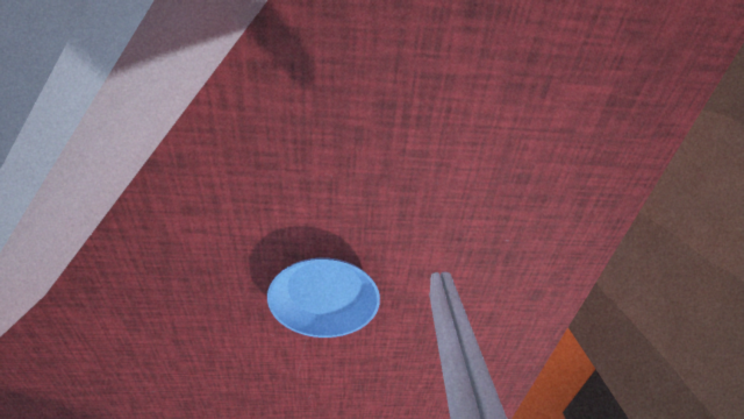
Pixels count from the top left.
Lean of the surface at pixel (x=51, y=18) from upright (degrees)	90
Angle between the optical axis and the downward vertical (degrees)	32
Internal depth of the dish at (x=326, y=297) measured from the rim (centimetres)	0.9
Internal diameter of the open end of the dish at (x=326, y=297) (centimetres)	5.7
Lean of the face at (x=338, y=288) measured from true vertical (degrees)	90
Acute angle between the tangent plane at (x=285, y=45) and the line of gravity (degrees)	90
